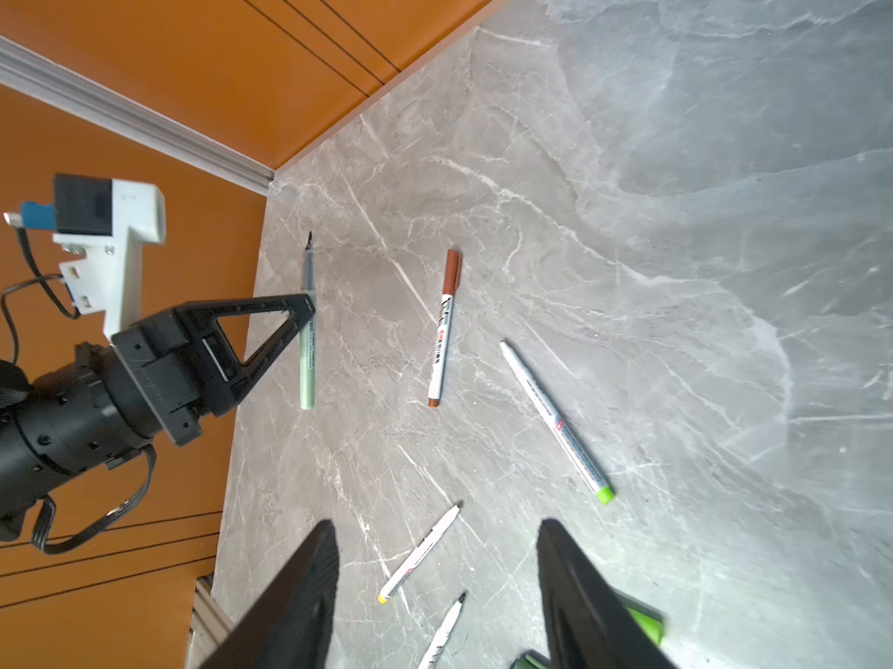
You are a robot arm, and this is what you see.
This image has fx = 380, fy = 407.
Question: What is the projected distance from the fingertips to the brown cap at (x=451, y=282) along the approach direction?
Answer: 10.8 in forward.

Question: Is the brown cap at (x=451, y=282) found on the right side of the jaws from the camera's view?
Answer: yep

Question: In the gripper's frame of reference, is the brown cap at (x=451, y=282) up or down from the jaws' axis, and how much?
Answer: 1.4 in down.

